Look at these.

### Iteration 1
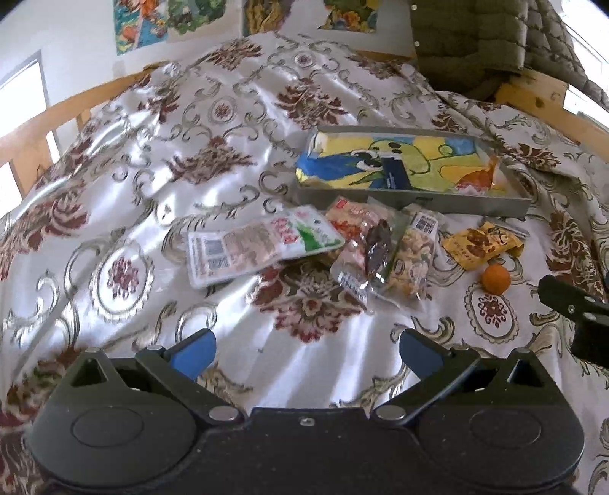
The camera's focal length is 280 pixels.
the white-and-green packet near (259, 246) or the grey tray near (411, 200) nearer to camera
the white-and-green packet
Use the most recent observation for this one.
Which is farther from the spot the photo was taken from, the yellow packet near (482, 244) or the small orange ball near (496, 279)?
the yellow packet
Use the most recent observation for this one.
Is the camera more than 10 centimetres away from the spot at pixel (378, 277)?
yes

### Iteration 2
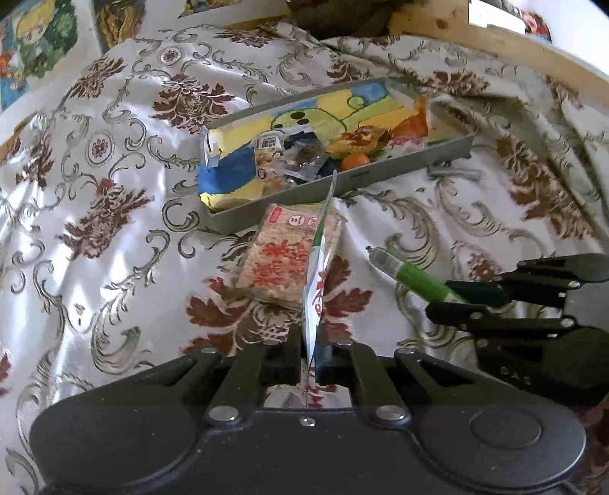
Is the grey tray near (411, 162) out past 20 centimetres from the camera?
yes
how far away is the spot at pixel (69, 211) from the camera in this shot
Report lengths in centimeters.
34.4 centimetres
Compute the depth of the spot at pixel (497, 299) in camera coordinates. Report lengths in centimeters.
17.5 centimetres
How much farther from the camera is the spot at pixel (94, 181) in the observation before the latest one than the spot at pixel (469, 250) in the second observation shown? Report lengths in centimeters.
5.2 centimetres
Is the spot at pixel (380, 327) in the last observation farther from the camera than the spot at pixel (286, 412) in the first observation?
yes
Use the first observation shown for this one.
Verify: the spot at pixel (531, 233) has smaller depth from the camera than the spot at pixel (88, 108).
yes
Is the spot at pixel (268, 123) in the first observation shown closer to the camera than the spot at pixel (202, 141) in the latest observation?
no
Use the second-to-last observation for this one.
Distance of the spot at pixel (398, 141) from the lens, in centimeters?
52.2 centimetres
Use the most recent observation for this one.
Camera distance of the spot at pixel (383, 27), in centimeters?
54.1 centimetres
